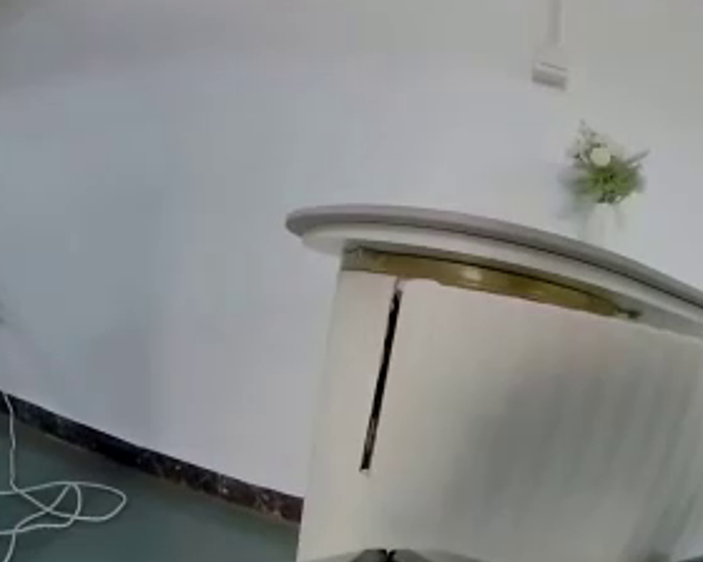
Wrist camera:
Does the small plant at (603, 171) or the spot at (277, 523) sit farther from the camera?
The spot at (277, 523)

From this vantage point, how far off is the spot at (578, 114)? A rough figure will do.
0.86 m

distance from the spot at (428, 201) to the small plant at (603, 171)? A rough figure will do.
0.40 m

Measured from the camera, is the spot at (209, 204) farther than the spot at (656, 224)?
Yes

How far into the scene is the spot at (428, 201), counting from the camera? A rough figure will do.
0.92 m

Distance of the spot at (340, 189) from the lens? A rough figure will do.
0.97 m

